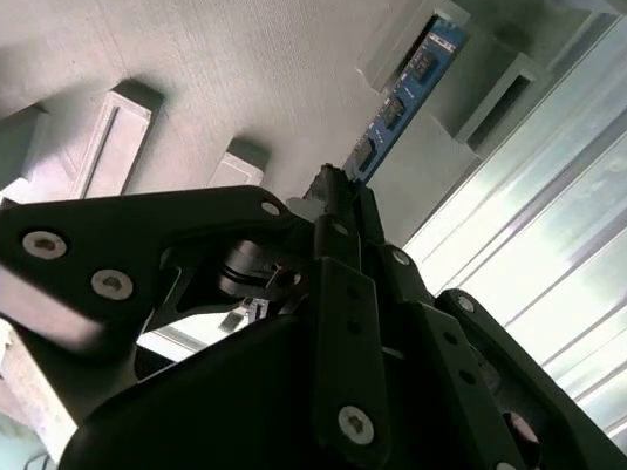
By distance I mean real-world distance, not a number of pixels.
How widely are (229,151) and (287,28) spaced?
5.0 centimetres

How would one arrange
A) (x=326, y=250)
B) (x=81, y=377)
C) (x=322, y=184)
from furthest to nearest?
(x=322, y=184) → (x=326, y=250) → (x=81, y=377)

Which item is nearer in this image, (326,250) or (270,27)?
(326,250)

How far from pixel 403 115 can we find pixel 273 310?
7.6 cm

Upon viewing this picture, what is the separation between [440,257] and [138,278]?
17.3cm

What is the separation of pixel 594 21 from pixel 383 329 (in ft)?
0.482

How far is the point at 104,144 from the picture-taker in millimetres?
179

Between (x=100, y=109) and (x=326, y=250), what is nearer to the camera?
(x=326, y=250)

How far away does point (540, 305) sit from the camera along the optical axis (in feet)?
0.787

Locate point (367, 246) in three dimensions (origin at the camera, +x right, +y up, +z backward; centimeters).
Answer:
(1.5, -0.3, -13.3)

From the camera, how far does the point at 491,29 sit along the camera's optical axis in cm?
16.8

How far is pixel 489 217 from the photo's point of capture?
21.4 cm

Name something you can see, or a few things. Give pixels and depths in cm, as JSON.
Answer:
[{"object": "grey moulded fixture", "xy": [242, 168], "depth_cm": 18.3}]

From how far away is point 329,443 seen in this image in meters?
0.063

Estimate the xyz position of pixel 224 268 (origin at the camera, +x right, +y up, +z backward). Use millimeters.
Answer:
(-21, -8, -112)

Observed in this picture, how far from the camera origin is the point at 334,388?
0.071m

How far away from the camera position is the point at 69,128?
0.610ft

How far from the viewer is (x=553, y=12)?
165mm
